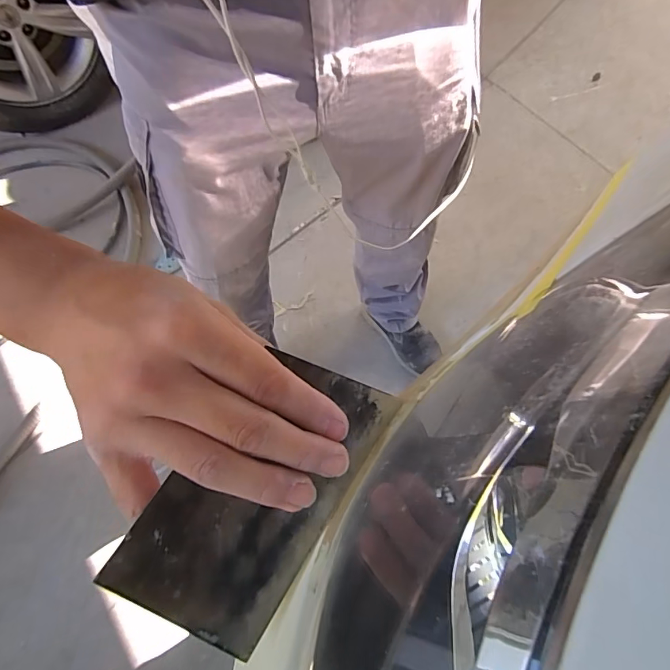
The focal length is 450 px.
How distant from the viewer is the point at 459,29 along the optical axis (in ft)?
1.574

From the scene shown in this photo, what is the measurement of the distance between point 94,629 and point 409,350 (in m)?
0.852

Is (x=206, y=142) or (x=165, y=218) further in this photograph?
(x=165, y=218)

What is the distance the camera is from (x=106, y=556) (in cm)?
90.9

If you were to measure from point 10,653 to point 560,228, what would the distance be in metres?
1.580

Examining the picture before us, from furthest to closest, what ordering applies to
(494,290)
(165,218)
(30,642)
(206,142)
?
(494,290)
(30,642)
(165,218)
(206,142)

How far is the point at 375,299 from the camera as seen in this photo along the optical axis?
3.325 feet

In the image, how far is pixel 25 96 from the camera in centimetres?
137.8

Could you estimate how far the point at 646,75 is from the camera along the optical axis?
5.085 feet

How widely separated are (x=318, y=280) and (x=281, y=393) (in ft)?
3.348

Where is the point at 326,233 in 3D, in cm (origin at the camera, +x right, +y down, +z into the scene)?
(-2.4, -28.1, 125.8)

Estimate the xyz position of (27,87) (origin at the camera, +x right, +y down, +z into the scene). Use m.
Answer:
(-0.924, -0.740, 1.377)

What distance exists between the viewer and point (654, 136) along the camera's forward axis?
4.486 feet

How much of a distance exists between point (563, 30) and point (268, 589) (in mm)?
2108

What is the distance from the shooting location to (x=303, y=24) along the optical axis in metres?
0.425

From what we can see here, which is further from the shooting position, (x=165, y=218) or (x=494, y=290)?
(x=494, y=290)

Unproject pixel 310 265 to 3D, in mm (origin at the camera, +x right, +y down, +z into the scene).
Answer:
(-65, -186, 1227)

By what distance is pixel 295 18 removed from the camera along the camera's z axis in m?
0.420

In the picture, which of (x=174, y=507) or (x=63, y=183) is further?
(x=63, y=183)

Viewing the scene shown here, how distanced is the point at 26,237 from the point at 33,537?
38.27 inches

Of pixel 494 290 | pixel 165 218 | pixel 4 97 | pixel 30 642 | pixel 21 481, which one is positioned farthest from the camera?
pixel 4 97

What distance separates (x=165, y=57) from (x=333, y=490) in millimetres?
446

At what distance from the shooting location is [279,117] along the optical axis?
0.502 metres
